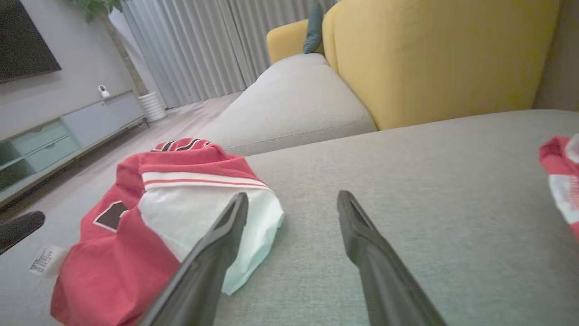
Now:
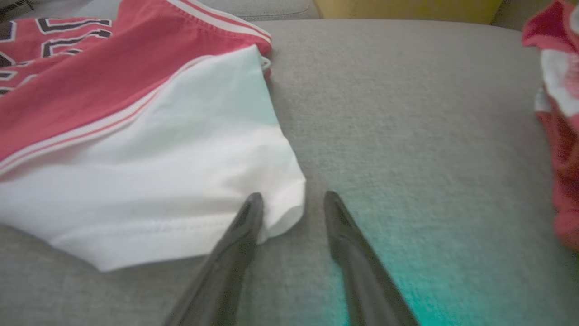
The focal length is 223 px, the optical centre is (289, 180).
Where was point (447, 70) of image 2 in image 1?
[491, 175]
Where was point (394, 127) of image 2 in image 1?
[455, 228]
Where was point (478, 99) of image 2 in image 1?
[520, 198]
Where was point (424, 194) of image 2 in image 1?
[485, 277]
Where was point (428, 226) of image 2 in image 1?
[491, 299]
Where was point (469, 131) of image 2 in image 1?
[515, 226]
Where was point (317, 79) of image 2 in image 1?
[391, 194]
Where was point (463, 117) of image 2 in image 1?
[509, 216]
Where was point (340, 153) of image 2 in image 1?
[420, 249]
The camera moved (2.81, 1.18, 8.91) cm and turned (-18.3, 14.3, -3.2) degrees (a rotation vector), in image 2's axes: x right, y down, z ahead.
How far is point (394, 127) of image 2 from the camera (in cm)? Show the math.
Match in image 1: (455, 228)
Lens distortion: small
With the camera's turn undone = (455, 228) rotated by (18.3, -14.3, 3.2) degrees = (378, 161)
Shift in y = 161 - 127 = 34 px
Pixels from centre = 161 - 180 = -19 px
Depth = (focal length * move down - pixels from centre * move ahead) / shift = (223 * 1.18 - (-19) * 8.91) / 34 = (263.14 - (-169.29)) / 34 = 432.43 / 34 = 12.7 cm
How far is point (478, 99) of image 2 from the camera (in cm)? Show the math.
Match in image 1: (520, 198)
Lens distortion: too large to triangulate
Estimated depth ≈ 14.5 cm
